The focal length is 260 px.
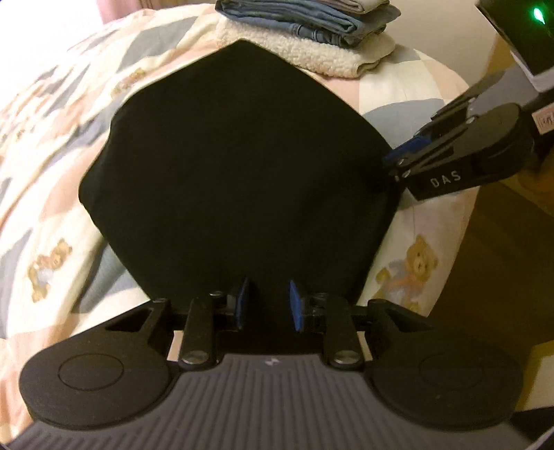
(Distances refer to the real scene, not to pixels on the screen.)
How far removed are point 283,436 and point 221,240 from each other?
0.13m

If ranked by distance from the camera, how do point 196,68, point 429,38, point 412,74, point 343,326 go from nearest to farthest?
point 343,326 < point 196,68 < point 412,74 < point 429,38

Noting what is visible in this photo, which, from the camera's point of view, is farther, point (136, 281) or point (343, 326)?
point (136, 281)

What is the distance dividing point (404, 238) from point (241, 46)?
238mm

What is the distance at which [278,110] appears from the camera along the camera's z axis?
7.68 inches

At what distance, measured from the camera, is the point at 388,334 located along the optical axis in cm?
6.7

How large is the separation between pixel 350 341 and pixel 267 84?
209 millimetres

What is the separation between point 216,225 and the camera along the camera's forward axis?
0.539 ft

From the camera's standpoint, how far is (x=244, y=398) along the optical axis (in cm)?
4.7

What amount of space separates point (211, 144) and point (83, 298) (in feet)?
0.56

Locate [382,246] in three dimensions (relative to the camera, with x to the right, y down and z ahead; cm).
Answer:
(7.6, 1.8, 16.8)

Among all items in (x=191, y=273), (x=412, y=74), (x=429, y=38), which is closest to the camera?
(x=191, y=273)

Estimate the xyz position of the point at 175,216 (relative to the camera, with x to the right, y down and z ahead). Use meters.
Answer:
(-0.067, -0.003, 0.168)

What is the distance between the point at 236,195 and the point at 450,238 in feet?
0.58

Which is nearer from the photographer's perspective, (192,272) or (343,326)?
(343,326)

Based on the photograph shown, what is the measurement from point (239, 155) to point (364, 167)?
3.64 inches

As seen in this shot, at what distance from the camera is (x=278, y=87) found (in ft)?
0.67

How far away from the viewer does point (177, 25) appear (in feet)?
1.39

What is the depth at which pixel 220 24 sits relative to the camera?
1.164ft

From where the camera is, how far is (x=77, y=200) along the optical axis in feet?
0.71

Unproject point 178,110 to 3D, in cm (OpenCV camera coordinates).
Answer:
(-8.1, -9.3, 19.5)

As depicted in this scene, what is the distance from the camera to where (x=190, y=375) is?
0.05 m

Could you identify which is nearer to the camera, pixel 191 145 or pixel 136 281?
pixel 136 281
